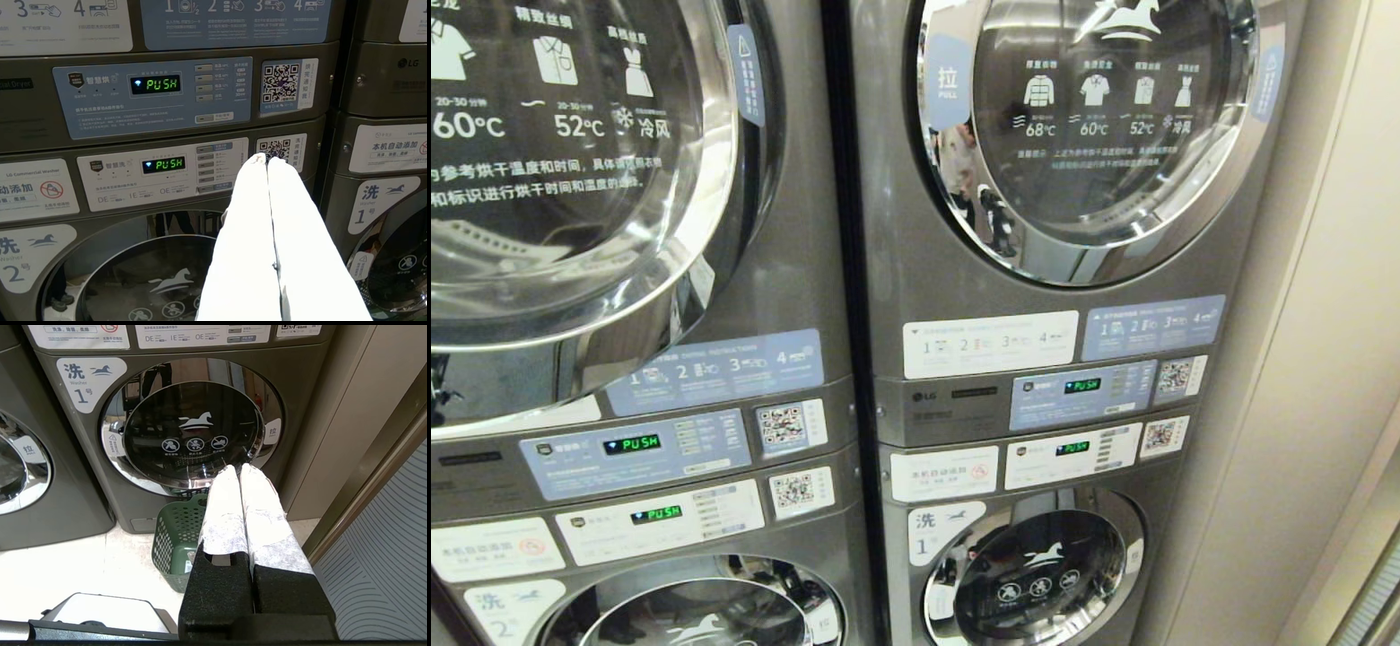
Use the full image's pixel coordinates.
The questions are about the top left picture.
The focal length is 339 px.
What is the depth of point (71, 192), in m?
0.55
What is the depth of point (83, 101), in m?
0.47
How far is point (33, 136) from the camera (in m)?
0.48
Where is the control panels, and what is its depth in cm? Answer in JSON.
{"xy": [152, 99], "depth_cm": 49.8}
